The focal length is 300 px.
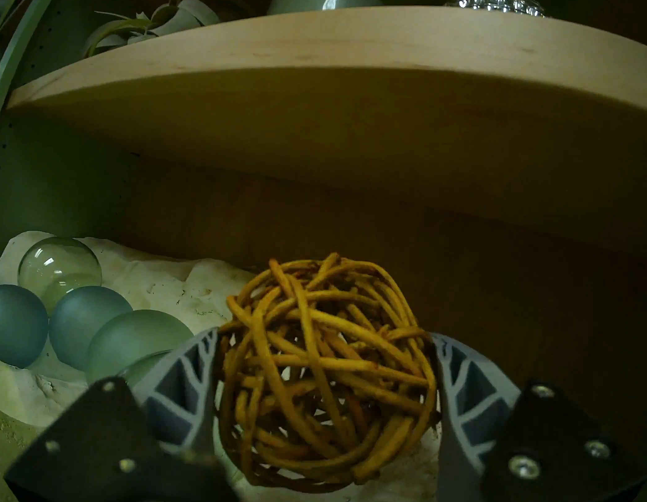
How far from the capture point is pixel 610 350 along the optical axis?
0.264 meters

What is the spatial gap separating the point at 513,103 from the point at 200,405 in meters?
0.138

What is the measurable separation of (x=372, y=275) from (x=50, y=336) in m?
0.350

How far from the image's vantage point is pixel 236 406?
8.7 centimetres

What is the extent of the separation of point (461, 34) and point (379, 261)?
292 millimetres

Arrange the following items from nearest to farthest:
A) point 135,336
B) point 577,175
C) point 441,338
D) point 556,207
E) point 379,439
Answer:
point 379,439 < point 441,338 < point 577,175 < point 556,207 < point 135,336

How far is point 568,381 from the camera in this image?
0.279m

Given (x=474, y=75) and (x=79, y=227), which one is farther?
(x=79, y=227)

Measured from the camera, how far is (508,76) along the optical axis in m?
0.087

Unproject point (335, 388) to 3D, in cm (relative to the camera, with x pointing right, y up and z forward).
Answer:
(0.3, -4.0, 8.5)

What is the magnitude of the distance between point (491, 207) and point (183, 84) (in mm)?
262

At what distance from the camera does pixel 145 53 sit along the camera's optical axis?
16.5 centimetres

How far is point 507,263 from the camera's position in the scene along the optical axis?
31.6 cm

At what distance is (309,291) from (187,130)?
0.802ft

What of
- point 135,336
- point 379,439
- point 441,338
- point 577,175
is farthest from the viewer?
point 135,336

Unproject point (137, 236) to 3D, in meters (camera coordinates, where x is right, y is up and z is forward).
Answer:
(-0.356, 0.028, 0.550)

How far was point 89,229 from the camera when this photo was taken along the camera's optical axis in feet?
1.661

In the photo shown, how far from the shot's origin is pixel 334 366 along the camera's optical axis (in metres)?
0.082

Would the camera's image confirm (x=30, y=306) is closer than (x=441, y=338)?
No

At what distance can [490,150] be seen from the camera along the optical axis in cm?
14.7

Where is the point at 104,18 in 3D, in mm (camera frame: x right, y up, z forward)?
(-365, 388, 402)

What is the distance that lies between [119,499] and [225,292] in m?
0.283

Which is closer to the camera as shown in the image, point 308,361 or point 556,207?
point 308,361
